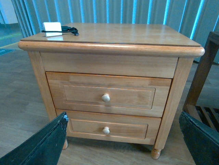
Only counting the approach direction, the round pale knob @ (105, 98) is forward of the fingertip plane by 25.8 cm.
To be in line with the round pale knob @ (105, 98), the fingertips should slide 2.1 cm to the left.
